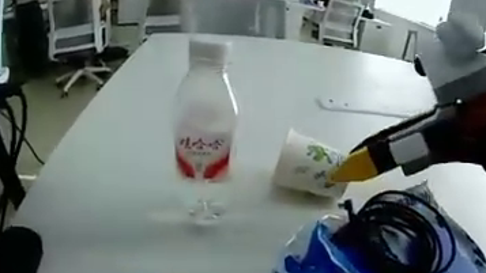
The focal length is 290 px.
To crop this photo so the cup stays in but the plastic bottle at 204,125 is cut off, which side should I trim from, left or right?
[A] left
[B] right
A
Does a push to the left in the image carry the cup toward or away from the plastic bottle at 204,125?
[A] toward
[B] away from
A
